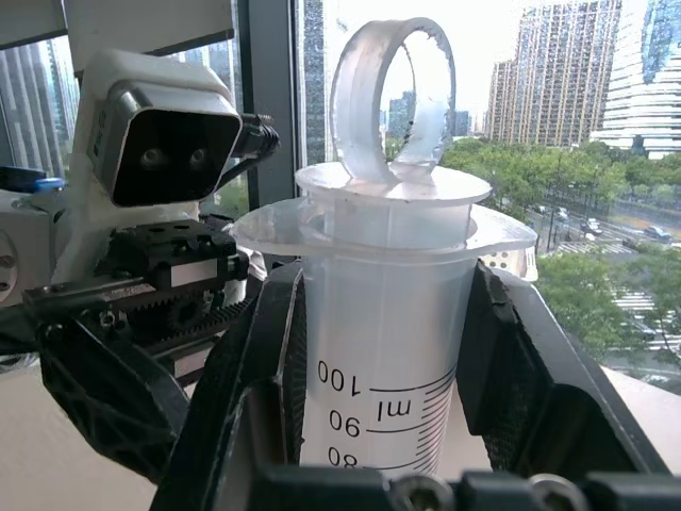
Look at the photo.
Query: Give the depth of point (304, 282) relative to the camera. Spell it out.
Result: nine centimetres
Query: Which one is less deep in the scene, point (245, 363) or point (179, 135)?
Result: point (245, 363)
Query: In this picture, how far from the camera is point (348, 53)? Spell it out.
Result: seven centimetres
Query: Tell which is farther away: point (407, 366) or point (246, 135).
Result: point (246, 135)
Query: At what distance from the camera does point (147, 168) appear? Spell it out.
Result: thirteen centimetres
